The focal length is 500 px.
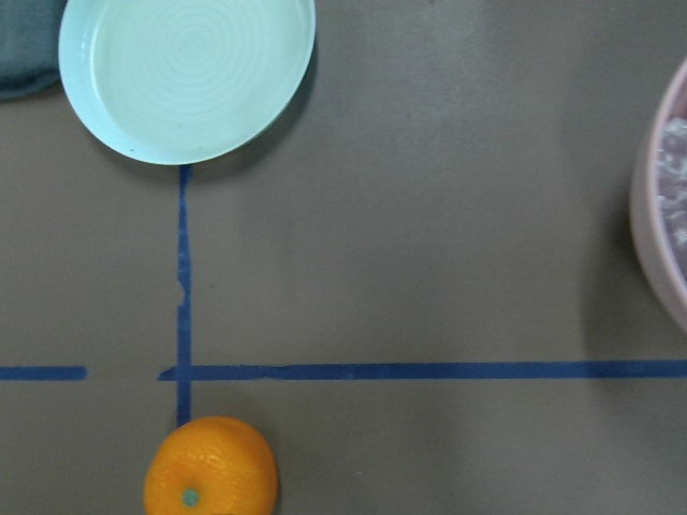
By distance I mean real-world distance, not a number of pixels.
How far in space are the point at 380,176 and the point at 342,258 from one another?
2.33 inches

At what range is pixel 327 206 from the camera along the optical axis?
1.085 feet

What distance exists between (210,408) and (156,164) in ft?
0.571

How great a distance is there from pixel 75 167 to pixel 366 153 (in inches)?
8.43

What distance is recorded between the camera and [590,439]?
0.292 m

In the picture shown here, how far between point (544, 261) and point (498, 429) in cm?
10.6

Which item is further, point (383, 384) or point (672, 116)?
point (383, 384)

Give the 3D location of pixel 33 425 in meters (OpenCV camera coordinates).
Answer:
(-0.219, 0.119, 0.348)

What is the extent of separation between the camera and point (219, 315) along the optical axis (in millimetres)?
335

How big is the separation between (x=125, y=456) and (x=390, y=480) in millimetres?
179

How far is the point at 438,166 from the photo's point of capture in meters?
0.322

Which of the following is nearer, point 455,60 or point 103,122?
point 455,60

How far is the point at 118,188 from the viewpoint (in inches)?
14.02

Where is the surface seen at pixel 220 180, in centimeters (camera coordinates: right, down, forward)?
(-8.6, -5.2, 34.5)

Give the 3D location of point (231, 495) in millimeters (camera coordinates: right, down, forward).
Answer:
(-61, 129, 268)

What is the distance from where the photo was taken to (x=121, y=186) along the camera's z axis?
356mm

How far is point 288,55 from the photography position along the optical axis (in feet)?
1.117

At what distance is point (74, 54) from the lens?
0.356m

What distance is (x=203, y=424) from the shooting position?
29.4cm

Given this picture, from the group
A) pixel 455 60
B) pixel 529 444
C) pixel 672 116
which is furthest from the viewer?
pixel 455 60

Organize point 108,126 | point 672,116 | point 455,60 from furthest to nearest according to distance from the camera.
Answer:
point 108,126
point 455,60
point 672,116

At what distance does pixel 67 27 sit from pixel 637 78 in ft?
1.271

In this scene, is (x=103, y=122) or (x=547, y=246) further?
(x=103, y=122)
